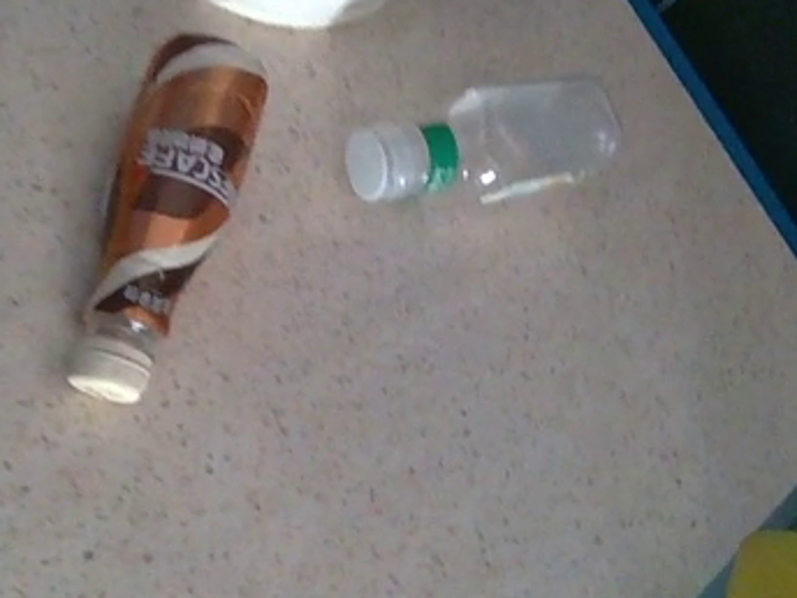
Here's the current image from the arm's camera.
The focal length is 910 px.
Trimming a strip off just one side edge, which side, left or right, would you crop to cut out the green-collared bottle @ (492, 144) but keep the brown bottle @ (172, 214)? Right
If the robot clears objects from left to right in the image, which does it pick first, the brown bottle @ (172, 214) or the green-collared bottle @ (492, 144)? The brown bottle
